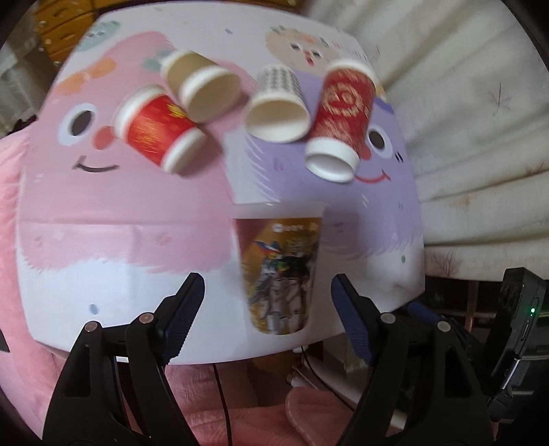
**How far from the spot at pixel (194,276) is the spot at pixel (210,113), in centimetres?**
approximately 20.2 cm

**Camera-wise, the spot at pixel (194,276) or the spot at pixel (219,216), which is closer?**
the spot at pixel (194,276)

**How far away does the spot at pixel (231,101) sit from the point where this was shot, in centimetres?**
approximately 23.2 cm

